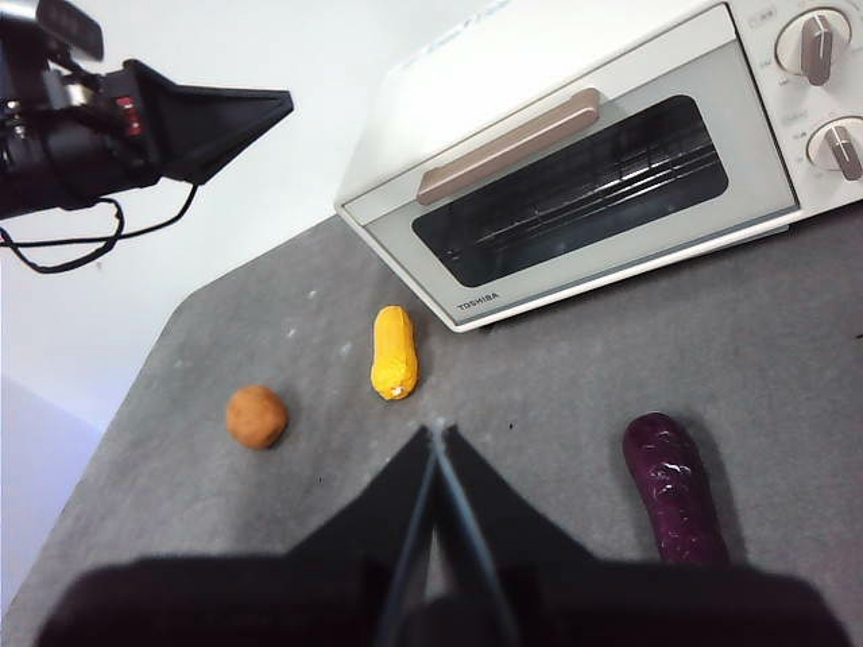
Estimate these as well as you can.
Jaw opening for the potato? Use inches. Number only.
2.9
